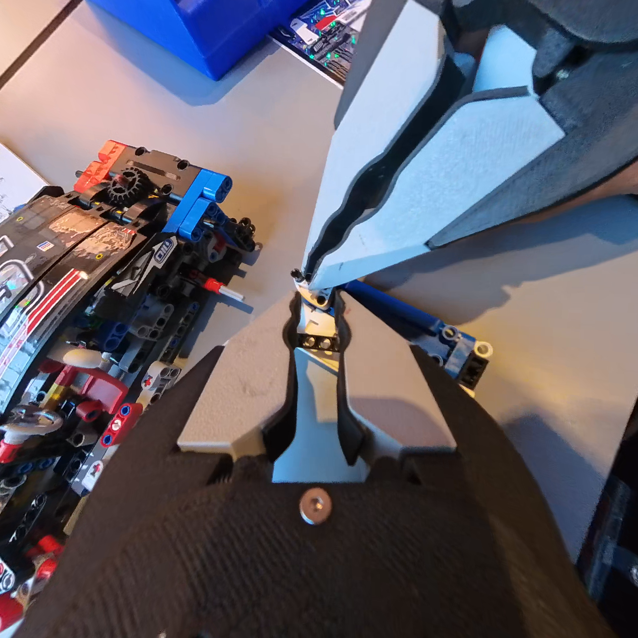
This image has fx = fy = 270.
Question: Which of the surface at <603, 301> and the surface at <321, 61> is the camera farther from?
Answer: The surface at <321, 61>

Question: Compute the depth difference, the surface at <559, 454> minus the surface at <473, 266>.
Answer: -2.9 cm

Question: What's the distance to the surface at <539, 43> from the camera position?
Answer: 6.9 cm

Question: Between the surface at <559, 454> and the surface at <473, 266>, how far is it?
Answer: 9.8 cm

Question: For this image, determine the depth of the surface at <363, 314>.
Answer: 11.1 cm

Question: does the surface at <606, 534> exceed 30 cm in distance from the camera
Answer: No

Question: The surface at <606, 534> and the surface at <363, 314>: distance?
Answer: 16.7 cm

